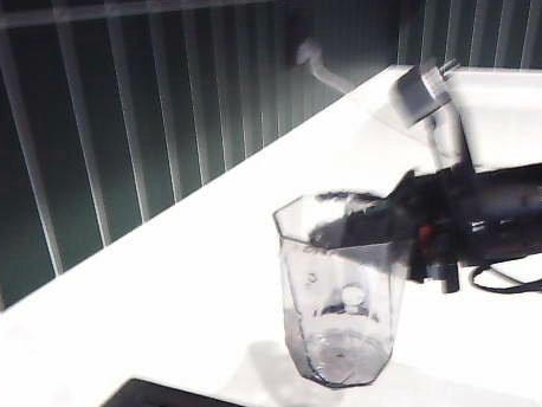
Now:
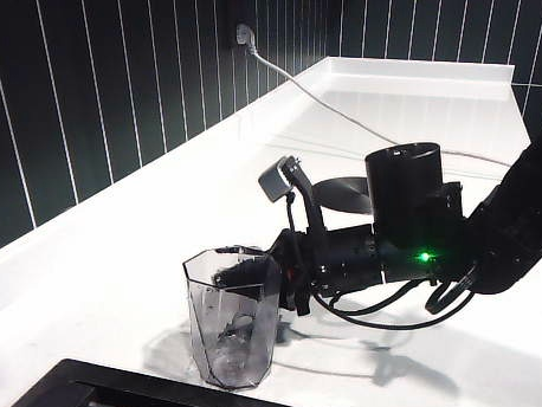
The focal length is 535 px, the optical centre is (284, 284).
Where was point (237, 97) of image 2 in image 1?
[294, 116]
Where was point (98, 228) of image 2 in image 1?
[162, 248]
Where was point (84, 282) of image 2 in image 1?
[148, 300]
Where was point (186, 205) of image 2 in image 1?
[244, 223]
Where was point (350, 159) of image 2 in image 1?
hidden
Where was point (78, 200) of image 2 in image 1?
[145, 220]
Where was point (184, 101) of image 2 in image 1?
[243, 120]
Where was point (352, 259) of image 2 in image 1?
moved
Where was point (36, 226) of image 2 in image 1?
[105, 245]
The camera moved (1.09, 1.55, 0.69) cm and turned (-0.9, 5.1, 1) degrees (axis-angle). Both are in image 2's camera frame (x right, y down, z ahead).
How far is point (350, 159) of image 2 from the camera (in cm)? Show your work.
Same point in image 1: hidden, so can't triangulate
Depth: about 104.7 cm
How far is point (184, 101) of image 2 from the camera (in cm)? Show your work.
Same point in image 1: (243, 120)
Lens distortion: small
With the camera's turn undone = (243, 120) rotated by (0.9, -5.1, -1) degrees = (191, 110)
Disparity in y = 110 - 101 = 9 px, too small to triangulate
Depth: about 89.3 cm
